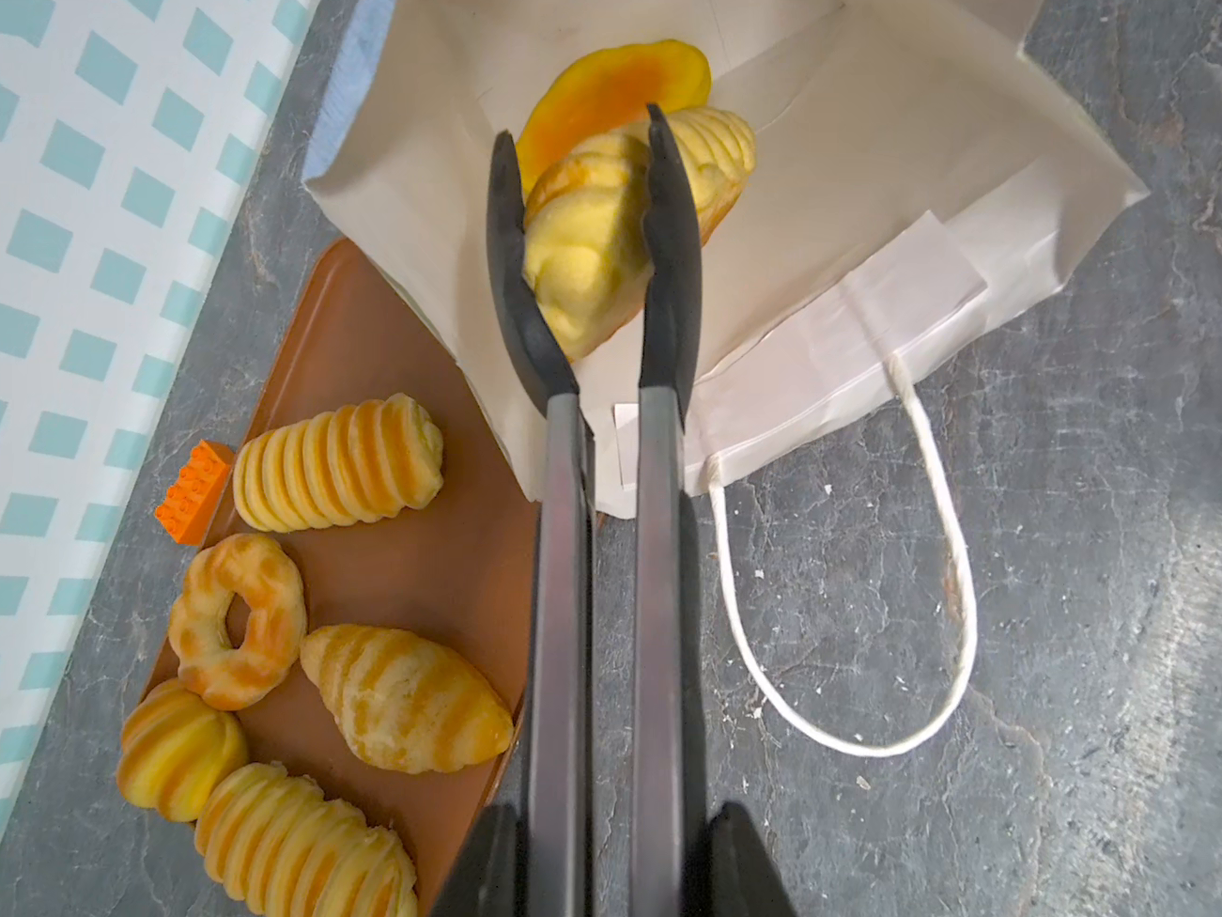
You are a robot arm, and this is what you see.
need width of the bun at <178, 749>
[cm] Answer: 6.9 cm.
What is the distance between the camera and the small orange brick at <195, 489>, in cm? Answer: 43.9 cm.
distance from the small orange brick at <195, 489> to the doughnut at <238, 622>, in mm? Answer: 93 mm.
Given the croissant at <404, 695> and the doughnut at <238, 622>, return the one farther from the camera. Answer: The doughnut.
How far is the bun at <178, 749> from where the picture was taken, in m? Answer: 0.386 m.
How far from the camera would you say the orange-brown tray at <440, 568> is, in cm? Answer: 38.6 cm.
